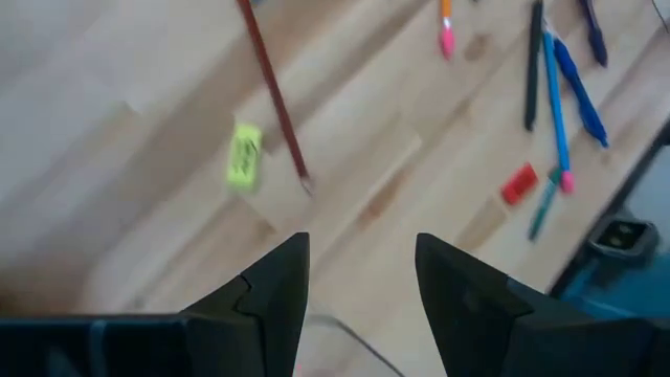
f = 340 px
Query: from the fingertips, is the brown pencil located at (274, 89) under 39 centimeters away
(yes/no)
Result: Yes
